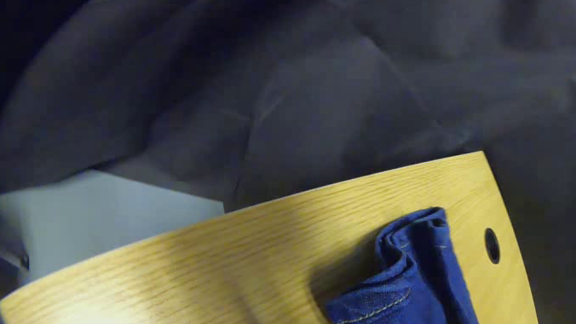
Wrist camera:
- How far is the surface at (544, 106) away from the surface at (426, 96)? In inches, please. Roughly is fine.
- About 8 in.
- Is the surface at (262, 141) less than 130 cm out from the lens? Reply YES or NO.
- YES.
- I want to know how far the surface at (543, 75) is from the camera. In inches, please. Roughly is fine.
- About 10 in.
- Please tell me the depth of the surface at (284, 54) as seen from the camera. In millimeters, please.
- About 455 mm.
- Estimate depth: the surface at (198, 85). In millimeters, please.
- About 480 mm.
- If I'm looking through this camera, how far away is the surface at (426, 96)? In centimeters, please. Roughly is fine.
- About 40 cm.
